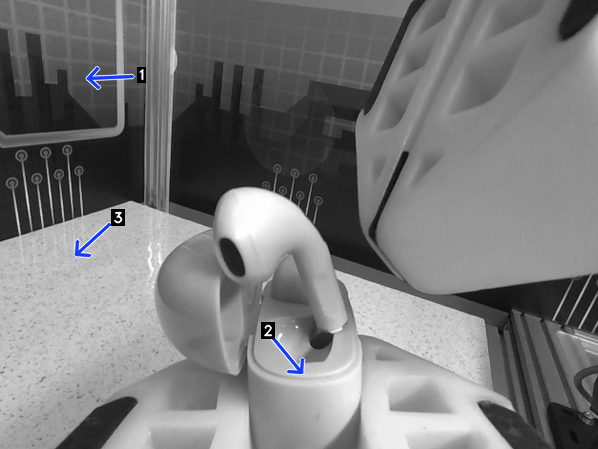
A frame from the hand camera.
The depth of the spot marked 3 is 55.9 centimetres.
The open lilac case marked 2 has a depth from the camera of 5.9 centimetres.
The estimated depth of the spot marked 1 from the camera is 61.5 centimetres.
